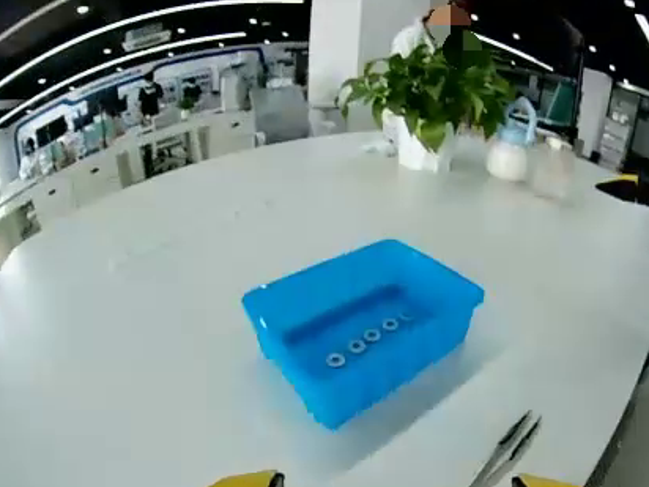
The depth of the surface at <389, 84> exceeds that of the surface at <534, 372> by 440 mm.
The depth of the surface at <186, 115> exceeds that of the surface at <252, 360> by 3602 mm.
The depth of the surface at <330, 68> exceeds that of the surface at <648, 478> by 2888 mm.
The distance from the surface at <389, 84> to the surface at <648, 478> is 771 mm.
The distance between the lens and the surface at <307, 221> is 516 mm.
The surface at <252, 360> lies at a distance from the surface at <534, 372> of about 250 mm.
